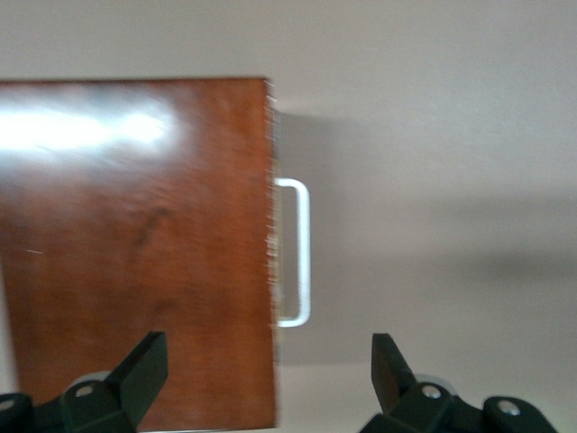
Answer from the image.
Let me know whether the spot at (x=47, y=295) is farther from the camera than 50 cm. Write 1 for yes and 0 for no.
0
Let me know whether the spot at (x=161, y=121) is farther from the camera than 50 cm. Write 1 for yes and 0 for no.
0
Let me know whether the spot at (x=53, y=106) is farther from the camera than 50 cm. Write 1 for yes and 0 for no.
0
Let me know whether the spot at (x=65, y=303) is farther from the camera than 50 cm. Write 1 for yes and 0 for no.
0
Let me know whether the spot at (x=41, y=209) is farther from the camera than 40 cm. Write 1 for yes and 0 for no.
0
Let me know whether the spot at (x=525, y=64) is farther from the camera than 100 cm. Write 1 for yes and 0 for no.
0
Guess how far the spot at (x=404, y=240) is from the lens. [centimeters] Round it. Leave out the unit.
55
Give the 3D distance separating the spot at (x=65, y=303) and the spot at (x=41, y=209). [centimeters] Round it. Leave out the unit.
9
